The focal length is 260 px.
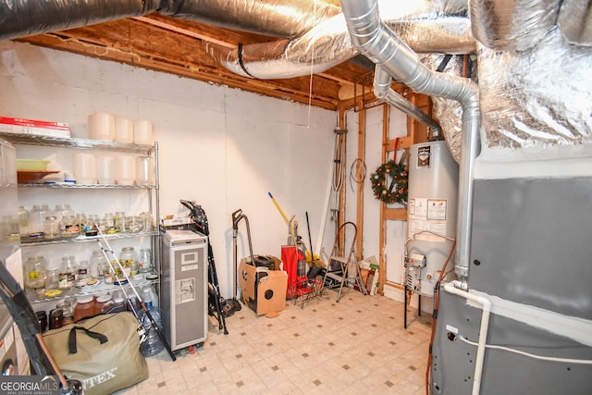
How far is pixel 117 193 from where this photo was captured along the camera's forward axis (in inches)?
104

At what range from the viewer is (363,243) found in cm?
405

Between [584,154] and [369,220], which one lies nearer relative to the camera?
[584,154]

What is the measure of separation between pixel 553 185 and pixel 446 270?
156 centimetres

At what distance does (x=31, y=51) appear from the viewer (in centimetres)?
229

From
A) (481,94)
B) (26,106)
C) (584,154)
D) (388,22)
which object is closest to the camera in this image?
(584,154)

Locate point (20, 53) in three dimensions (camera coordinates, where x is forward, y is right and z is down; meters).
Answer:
(2.25, -2.36, -1.24)

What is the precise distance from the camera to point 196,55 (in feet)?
9.32

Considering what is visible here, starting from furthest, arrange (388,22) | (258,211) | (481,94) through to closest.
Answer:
(258,211) > (388,22) > (481,94)

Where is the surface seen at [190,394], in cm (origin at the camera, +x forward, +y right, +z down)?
(189, -76, 142)

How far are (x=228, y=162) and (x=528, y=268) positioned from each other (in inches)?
118

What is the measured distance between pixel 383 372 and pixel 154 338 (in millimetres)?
2056

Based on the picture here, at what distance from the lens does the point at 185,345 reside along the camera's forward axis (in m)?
2.33

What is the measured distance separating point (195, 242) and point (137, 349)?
89 cm

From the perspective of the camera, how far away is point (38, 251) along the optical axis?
2305 mm

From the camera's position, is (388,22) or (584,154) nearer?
(584,154)

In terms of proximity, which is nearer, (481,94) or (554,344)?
(554,344)

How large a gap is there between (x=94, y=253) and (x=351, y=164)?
3493mm

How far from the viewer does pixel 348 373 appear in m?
2.12

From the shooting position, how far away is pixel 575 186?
45.3 inches

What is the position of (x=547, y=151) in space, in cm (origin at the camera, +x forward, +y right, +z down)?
(124, 119, -22)

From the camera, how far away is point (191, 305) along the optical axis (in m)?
2.37

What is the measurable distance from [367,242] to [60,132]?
3.72m
